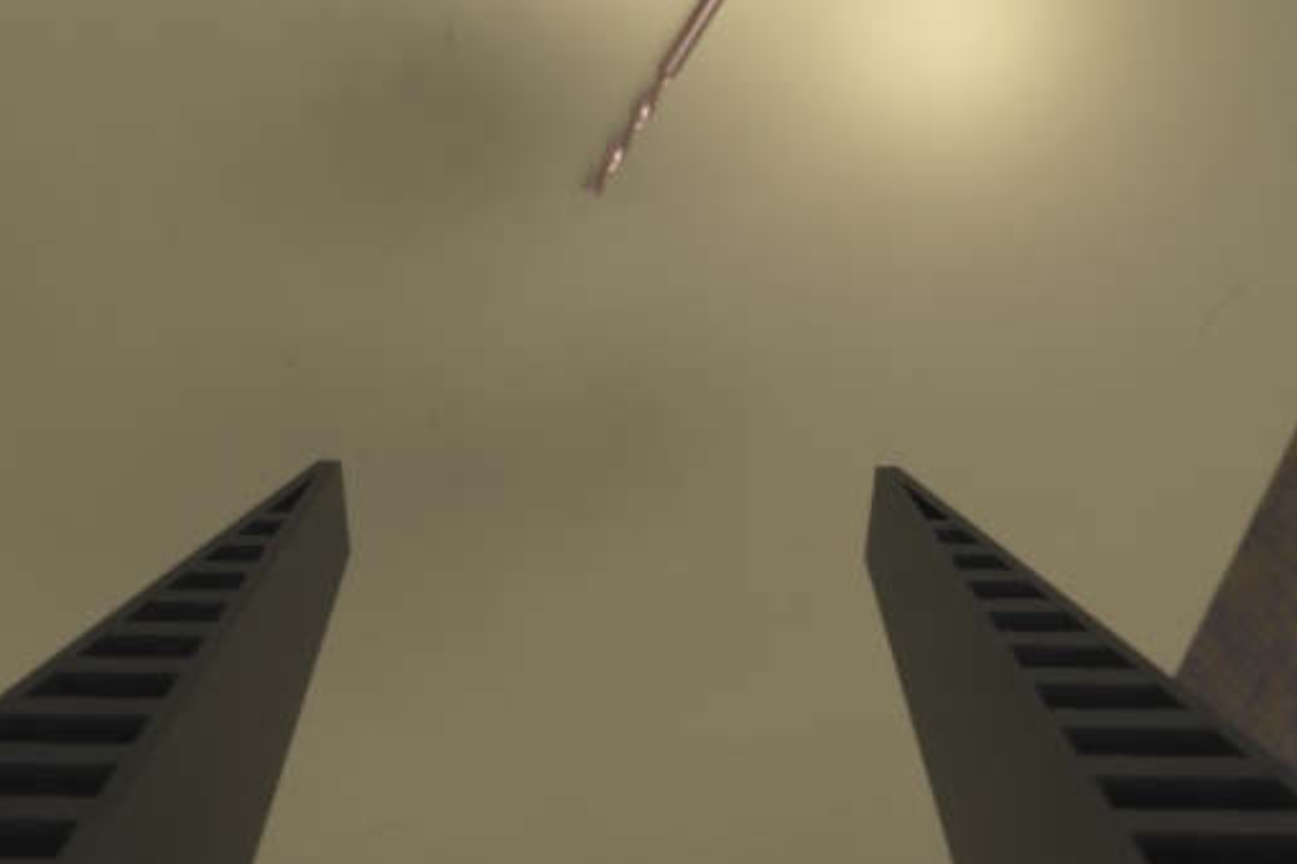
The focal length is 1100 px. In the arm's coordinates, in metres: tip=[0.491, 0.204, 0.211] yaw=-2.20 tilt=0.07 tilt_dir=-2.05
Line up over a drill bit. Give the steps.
Drill bit: at (666, 72)
Going straight down, the gripper lands at: (579, 267)
Gap right in the picture: about 0.020 m
Gap up in the picture: about 0.051 m
Picture right, in the arm's axes = (cos(yaw), sin(yaw)) = (cos(-2.20), sin(-2.20)) = (-0.589, -0.808)
Picture up, in the arm's axes = (-sin(yaw), cos(yaw)) = (0.808, -0.589)
Move = gap right * picture right + gap up * picture up = 0.020 * (-0.589, -0.808) + 0.051 * (0.808, -0.589) = (0.029, -0.046) m
New position = tip + move = (0.491, 0.204) + (0.029, -0.046) = (0.520, 0.158) m
Length of the move = sqrt(0.029^2 + (-0.046)^2) = 0.054 m
Lined up already (within 0.02 m)? 0.054 >= 0.02, so no
